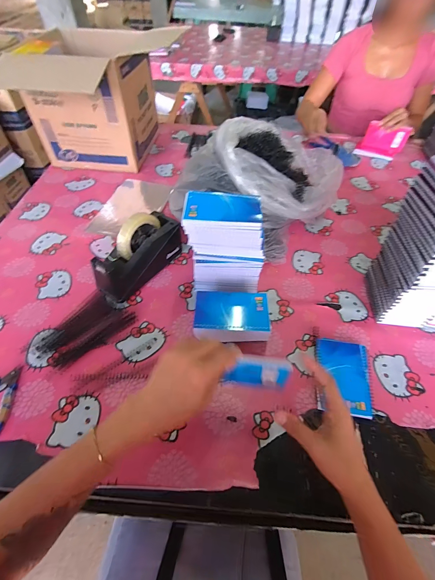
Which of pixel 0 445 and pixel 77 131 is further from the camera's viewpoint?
pixel 77 131

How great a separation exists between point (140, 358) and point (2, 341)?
266 millimetres

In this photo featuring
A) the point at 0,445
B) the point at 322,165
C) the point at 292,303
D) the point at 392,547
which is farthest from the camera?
the point at 322,165

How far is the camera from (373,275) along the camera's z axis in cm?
60.4

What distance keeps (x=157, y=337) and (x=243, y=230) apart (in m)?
0.261

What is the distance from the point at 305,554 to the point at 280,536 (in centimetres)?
80.0

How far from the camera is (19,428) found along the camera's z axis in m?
0.443

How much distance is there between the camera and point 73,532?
1058mm

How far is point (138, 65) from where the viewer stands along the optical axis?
84.7 centimetres

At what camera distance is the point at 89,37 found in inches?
38.39

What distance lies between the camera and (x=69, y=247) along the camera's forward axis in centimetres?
71.0

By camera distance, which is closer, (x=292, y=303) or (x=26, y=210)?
(x=292, y=303)

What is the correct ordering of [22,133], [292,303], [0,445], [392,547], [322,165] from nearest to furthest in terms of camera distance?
[392,547]
[0,445]
[292,303]
[322,165]
[22,133]

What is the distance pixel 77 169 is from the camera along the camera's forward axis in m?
0.937

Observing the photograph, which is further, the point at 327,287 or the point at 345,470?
the point at 327,287

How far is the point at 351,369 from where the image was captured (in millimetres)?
502

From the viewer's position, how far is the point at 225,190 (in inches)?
23.70

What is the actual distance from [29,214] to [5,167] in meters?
1.655

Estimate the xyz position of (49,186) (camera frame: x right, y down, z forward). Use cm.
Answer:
(-52.2, -32.0, 88.0)

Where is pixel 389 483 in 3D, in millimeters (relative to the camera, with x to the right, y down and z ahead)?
(251, 284, 415)

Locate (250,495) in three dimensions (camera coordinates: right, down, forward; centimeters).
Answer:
(4.7, 29.1, 40.3)

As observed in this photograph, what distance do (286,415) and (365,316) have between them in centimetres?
33.9

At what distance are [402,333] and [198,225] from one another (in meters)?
0.457
